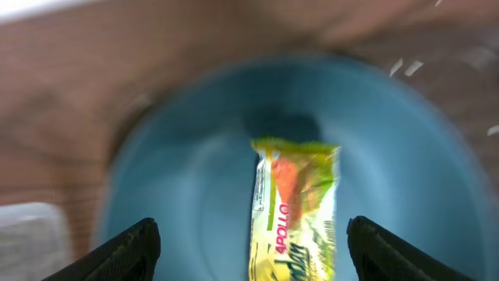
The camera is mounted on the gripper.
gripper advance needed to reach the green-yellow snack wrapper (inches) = 1.6
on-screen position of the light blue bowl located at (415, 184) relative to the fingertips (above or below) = above
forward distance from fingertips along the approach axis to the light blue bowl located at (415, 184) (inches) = 2.0
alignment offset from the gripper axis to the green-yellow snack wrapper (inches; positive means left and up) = [-0.8, -2.2]
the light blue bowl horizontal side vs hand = right
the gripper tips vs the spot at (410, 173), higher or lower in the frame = lower
